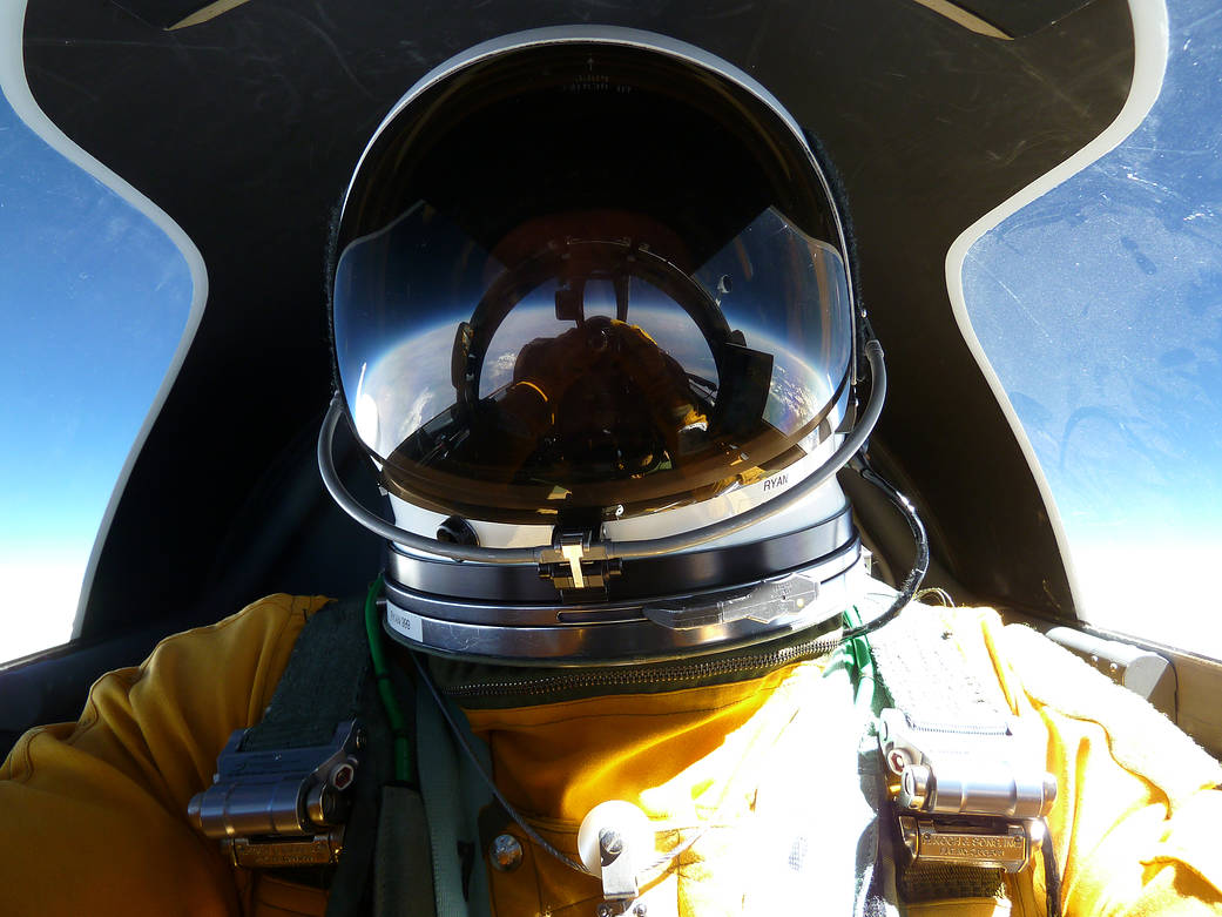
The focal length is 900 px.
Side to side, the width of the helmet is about 30 cm.
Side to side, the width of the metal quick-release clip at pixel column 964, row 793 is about 8 cm.
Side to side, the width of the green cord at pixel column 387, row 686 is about 1 cm.
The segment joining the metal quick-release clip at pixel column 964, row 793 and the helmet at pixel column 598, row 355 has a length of 29 cm.
